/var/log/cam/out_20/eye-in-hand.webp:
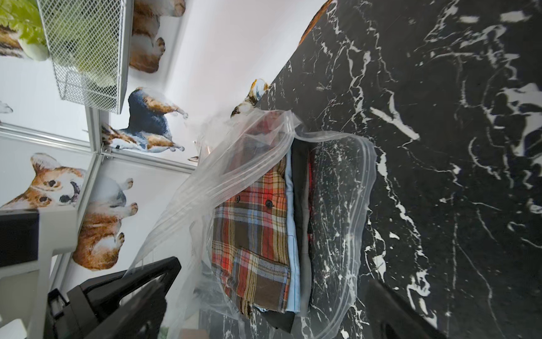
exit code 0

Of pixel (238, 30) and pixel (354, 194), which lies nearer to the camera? Pixel (354, 194)
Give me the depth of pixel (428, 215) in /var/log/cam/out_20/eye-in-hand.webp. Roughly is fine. Roughly 0.21 m
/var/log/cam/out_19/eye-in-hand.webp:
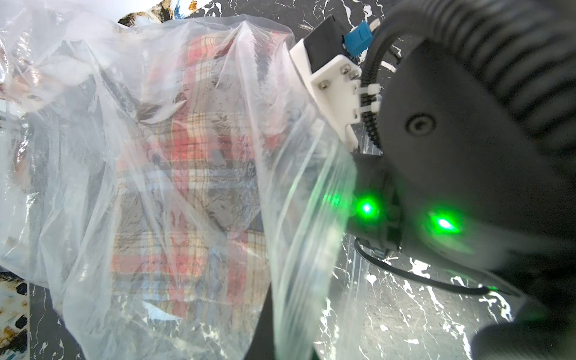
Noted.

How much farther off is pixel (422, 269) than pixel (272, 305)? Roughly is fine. Roughly 0.16 m
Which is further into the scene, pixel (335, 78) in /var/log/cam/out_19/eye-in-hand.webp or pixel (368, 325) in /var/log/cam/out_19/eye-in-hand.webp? Pixel (368, 325) in /var/log/cam/out_19/eye-in-hand.webp
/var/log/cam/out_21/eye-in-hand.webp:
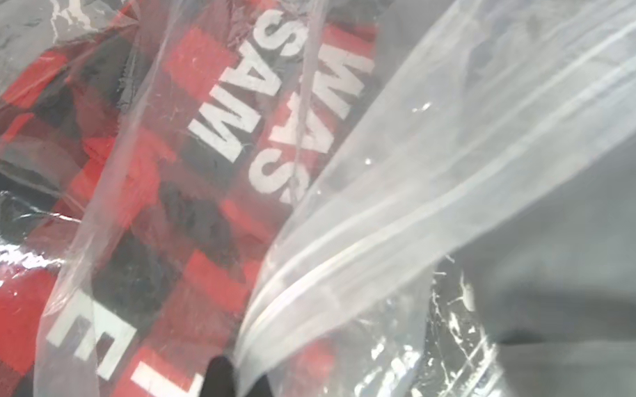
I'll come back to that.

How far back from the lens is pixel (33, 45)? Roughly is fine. Roughly 0.25 m
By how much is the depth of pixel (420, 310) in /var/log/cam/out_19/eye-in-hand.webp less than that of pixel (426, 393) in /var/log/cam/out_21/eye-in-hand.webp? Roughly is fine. 0.09 m
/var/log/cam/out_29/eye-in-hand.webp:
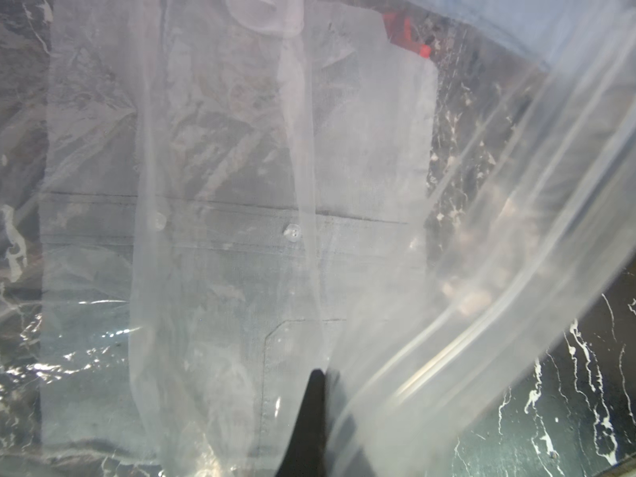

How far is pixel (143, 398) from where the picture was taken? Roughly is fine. Roughly 0.19 m
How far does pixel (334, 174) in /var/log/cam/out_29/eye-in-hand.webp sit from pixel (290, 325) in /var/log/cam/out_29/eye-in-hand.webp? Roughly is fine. Roughly 0.12 m
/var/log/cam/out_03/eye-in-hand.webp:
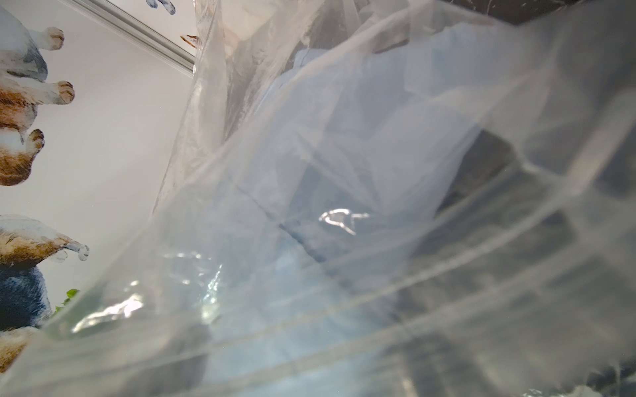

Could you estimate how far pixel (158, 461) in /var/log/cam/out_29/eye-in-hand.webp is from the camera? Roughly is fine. Roughly 0.19 m
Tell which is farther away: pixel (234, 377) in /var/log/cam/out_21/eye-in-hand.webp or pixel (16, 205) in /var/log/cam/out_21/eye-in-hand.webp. Pixel (16, 205) in /var/log/cam/out_21/eye-in-hand.webp
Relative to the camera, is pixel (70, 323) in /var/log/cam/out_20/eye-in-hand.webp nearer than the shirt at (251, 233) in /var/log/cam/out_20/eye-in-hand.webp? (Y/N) Y
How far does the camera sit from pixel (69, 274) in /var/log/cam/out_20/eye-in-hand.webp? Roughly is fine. Roughly 0.63 m
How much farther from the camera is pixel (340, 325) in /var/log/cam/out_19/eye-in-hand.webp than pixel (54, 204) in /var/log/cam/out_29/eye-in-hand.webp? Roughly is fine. 0.05 m
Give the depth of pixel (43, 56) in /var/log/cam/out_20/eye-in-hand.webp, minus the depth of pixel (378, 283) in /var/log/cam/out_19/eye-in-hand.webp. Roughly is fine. 0.09 m
